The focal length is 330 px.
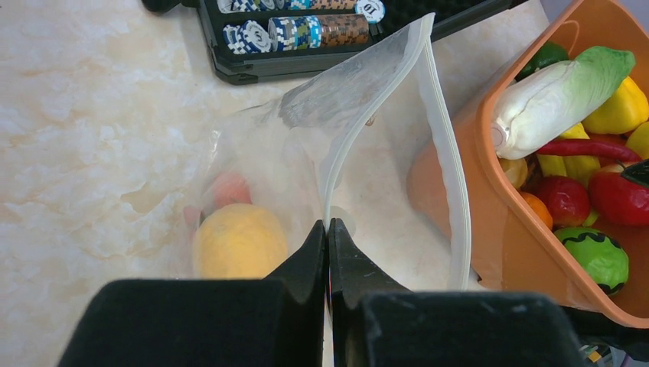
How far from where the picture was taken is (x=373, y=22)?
431mm

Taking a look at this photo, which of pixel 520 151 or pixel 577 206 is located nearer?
pixel 520 151

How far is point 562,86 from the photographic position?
13.55 inches

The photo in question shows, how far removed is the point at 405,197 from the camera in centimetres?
44.7

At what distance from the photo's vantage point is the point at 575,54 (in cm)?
50.4

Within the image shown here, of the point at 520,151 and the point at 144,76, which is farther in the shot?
the point at 144,76

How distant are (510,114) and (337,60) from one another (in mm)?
213

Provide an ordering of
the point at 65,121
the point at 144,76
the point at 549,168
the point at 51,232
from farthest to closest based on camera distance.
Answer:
the point at 549,168 → the point at 144,76 → the point at 65,121 → the point at 51,232

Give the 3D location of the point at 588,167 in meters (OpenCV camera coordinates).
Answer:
(0.356, -0.023, 0.449)

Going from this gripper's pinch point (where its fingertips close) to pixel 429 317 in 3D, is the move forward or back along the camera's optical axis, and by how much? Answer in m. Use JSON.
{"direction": "back", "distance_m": 0.118}

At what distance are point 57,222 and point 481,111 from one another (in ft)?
1.348

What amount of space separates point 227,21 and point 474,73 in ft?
1.338

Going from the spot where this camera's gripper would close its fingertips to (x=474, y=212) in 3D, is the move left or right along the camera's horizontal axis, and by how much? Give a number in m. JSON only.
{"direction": "right", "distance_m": 0.151}

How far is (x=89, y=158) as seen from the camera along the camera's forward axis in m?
0.330

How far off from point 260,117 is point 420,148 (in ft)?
0.756

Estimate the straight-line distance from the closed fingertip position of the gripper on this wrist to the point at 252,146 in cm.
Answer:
25.5

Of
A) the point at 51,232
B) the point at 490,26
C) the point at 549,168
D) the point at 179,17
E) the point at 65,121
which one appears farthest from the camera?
the point at 490,26

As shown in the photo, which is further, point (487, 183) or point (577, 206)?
point (577, 206)

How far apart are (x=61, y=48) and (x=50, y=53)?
0.012 meters

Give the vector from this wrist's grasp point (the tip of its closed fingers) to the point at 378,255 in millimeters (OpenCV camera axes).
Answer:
(60, 71, 263)

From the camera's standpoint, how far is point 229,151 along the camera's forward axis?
380 mm

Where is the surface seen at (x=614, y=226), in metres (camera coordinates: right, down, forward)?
(0.365, 0.055, 0.419)

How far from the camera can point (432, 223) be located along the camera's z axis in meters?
0.450

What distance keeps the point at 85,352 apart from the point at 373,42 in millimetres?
457

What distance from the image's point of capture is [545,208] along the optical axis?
1.341ft

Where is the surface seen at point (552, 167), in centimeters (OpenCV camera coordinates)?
(31.4, -2.2, 46.1)

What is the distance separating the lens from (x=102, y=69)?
35.6 cm
